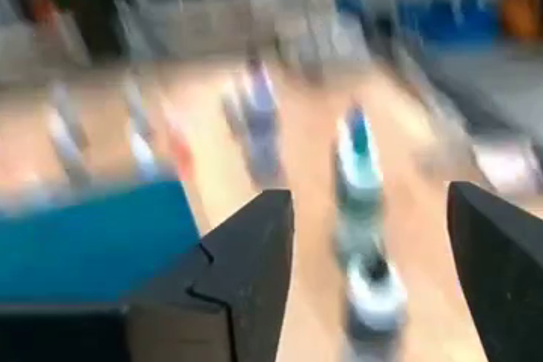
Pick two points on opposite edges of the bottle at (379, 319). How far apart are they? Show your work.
True size ≈ 3.2 cm
Opposite edges: (345, 317), (404, 322)
Size in the image = √((404 - 345)² + (322 - 317)²) = 59 px
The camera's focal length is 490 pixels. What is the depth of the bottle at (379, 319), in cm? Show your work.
Depth = focal length × true size / size in the image = 490 × 3.2 / 59 = 26.6 cm
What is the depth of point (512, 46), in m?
2.841
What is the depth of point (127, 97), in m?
0.606
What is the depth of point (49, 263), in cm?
36.3
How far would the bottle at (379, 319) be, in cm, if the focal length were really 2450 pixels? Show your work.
Depth = focal length × true size / size in the image = 2450 × 3.2 / 59 = 132.9 cm
